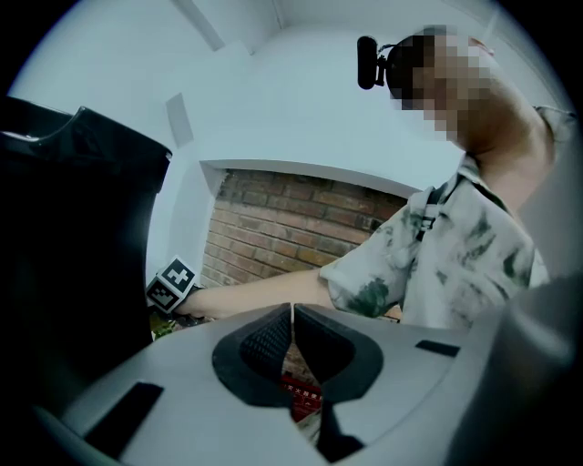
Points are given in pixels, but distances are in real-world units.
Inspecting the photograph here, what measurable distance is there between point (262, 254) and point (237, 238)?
146 millimetres

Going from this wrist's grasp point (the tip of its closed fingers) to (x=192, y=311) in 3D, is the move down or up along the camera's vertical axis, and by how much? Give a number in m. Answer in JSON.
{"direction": "down", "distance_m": 0.110}

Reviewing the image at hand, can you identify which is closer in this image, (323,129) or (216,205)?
(323,129)

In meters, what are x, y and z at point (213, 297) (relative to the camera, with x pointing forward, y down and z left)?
(0.231, 0.123, 0.150)

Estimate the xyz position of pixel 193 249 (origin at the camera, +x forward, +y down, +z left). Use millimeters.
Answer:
(587, 78, 476)

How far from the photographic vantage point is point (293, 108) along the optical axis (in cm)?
38.9

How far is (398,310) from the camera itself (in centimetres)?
41.2

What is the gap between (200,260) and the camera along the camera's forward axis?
633mm

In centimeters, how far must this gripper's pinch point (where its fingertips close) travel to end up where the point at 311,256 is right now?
40.7

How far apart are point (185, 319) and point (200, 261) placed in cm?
46.5

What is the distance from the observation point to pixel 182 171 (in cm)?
45.9

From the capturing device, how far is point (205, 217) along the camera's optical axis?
613mm

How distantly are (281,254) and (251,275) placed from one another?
0.16 metres

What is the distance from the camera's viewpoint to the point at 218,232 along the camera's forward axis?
2.048ft

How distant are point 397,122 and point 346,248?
0.47 m

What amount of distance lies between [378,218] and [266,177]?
1.579ft

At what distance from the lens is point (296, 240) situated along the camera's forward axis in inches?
20.74

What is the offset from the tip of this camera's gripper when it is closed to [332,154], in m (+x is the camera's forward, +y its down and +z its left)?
(0.244, -0.283, -0.111)

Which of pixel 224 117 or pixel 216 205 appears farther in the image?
pixel 216 205

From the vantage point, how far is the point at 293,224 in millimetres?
532

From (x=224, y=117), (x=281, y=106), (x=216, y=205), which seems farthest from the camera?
(x=216, y=205)

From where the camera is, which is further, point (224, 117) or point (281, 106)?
point (224, 117)

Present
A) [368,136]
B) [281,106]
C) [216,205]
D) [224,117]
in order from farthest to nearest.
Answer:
[216,205], [224,117], [281,106], [368,136]

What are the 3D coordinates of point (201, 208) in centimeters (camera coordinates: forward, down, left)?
(58.5, -12.0, 42.8)

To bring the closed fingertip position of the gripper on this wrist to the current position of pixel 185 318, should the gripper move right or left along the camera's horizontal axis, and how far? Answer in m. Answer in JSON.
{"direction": "left", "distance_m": 0.245}

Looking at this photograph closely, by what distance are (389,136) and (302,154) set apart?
0.903 ft

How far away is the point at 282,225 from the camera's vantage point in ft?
1.78
